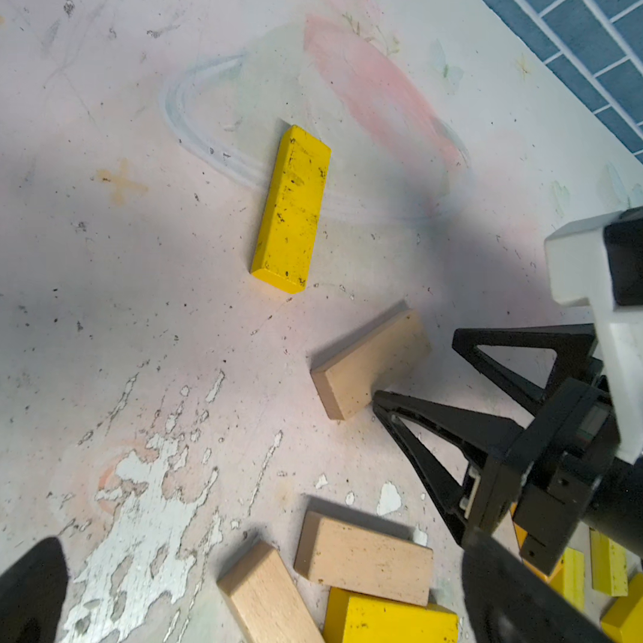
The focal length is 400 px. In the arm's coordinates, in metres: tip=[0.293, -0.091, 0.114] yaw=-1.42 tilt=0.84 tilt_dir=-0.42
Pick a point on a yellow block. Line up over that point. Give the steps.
Yellow block: at (286, 239)
Where the gripper would land: (144, 475)
Error right in the picture ~ 0.068 m
Error up in the picture ~ 0.113 m
Picture right, in the arm's axes = (cos(yaw), sin(yaw)) = (cos(-1.42), sin(-1.42)) = (0.150, -0.989)
Picture up, in the arm's axes = (-sin(yaw), cos(yaw)) = (0.989, 0.150)
Move = error right * picture right + error up * picture up = 0.068 * (0.150, -0.989) + 0.113 * (0.989, 0.150) = (0.122, -0.050) m
Target = tip + move = (0.293, -0.091) + (0.122, -0.050) = (0.415, -0.141) m
Length of the move = sqrt(0.122**2 + (-0.050)**2) = 0.132 m
Lined up before the move (within 0.02 m)? 0.132 >= 0.02, so no
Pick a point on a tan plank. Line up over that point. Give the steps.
Tan plank: at (346, 557)
Where the gripper would land: (144, 475)
Error right in the picture ~ 0.105 m
Error up in the picture ~ -0.046 m
Picture right, in the arm's axes = (cos(yaw), sin(yaw)) = (cos(-1.42), sin(-1.42)) = (0.150, -0.989)
Picture up, in the arm's axes = (-sin(yaw), cos(yaw)) = (0.989, 0.150)
Move = error right * picture right + error up * picture up = 0.105 * (0.150, -0.989) + (-0.046) * (0.989, 0.150) = (-0.030, -0.111) m
Target = tip + move = (0.293, -0.091) + (-0.030, -0.111) = (0.263, -0.202) m
Length of the move = sqrt((-0.030)**2 + (-0.111)**2) = 0.115 m
Lined up before the move (within 0.02 m)? 0.115 >= 0.02, so no
